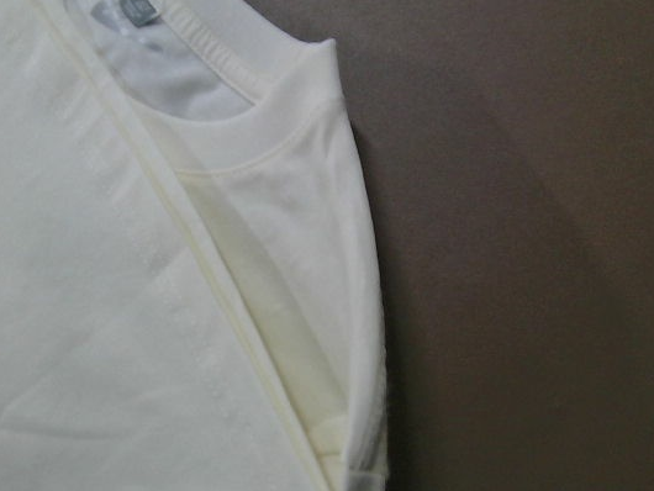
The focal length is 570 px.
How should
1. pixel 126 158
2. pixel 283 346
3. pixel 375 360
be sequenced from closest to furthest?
1. pixel 375 360
2. pixel 283 346
3. pixel 126 158

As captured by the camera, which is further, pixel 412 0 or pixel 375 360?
pixel 412 0

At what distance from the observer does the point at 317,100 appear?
0.735 ft

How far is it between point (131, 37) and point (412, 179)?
13.2 centimetres

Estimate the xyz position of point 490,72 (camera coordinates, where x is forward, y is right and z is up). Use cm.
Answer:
(22.1, 6.2, 6.6)

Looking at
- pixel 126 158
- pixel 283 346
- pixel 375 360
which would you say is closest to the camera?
pixel 375 360

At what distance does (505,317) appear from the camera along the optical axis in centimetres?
20.9

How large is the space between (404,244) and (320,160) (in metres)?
0.045

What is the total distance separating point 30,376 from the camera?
227 mm

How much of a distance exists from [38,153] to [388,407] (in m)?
0.177

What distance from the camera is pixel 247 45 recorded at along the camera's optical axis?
23.2 cm

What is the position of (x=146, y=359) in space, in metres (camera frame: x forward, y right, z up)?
(0.221, -0.071, -0.045)

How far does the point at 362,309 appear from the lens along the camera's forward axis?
0.642 feet

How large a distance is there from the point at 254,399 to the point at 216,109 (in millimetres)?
115

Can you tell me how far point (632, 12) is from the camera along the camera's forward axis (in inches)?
8.57

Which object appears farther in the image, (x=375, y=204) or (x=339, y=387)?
(x=375, y=204)

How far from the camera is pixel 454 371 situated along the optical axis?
0.685ft

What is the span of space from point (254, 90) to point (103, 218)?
0.265 ft

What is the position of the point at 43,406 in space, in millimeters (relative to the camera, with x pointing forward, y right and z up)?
(224, -113, -65)

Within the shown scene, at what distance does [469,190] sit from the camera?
216mm

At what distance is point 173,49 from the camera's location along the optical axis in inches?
9.29

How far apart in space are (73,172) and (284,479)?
0.149 m

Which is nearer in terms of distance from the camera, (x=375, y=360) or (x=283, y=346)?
(x=375, y=360)
